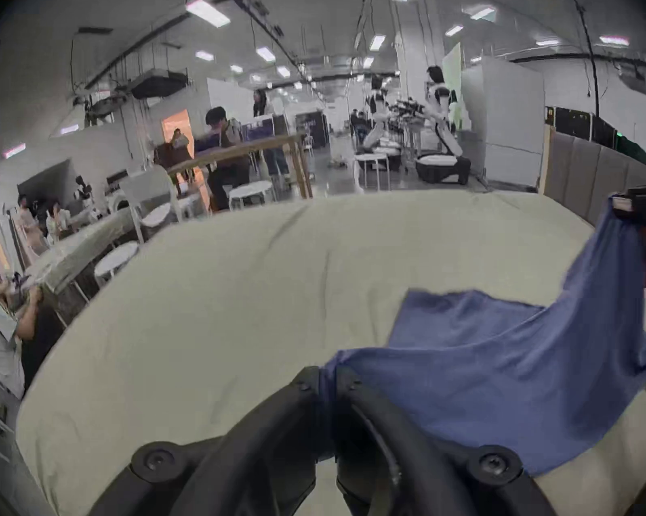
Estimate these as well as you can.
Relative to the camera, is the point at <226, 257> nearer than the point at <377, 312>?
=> no
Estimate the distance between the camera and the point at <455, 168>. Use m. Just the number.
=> 2.41
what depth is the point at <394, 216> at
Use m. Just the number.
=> 0.68
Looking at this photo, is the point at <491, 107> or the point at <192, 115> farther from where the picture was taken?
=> point at <192, 115>
